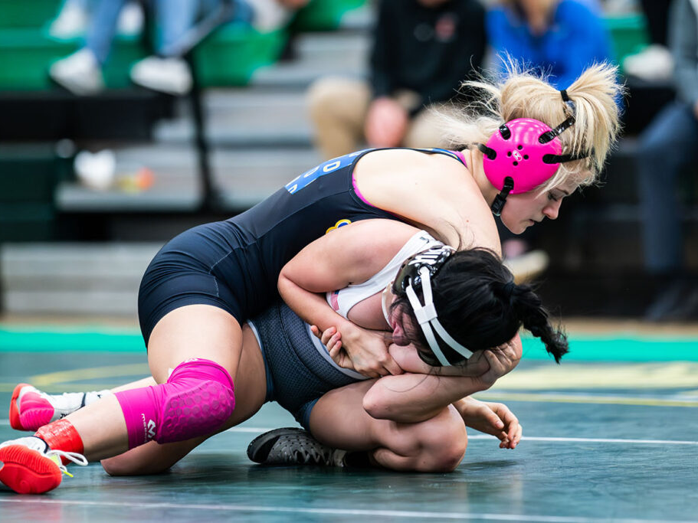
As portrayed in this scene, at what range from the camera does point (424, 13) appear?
1199 cm

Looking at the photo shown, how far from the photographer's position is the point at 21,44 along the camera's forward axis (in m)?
16.9

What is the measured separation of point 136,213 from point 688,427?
9.08 m

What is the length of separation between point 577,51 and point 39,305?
4018mm

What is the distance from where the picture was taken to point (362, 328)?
5004 millimetres

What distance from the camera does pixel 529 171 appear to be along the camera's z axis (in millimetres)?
5162

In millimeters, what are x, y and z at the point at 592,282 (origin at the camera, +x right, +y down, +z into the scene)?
(1257, 107, 12401)

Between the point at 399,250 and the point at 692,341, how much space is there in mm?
5350

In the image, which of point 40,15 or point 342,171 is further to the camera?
point 40,15

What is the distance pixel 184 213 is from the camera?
14239 millimetres

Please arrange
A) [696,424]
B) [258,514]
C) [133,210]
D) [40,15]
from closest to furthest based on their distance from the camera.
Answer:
[258,514] < [696,424] < [133,210] < [40,15]

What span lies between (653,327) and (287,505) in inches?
288

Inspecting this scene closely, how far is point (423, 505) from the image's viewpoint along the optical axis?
412 cm

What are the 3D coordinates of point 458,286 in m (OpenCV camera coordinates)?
(0.20, 0.04, 4.39)

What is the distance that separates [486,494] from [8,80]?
12876 millimetres

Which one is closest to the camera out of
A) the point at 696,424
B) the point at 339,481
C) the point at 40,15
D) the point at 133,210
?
the point at 339,481

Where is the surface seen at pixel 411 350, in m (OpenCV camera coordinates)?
(0.12, 0.18, 4.79)

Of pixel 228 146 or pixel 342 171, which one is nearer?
pixel 342 171

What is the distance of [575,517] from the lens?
3.86 meters

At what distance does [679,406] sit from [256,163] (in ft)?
26.3

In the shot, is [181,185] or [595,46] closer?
[595,46]

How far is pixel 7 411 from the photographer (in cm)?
654

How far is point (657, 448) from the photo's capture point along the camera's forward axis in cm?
531
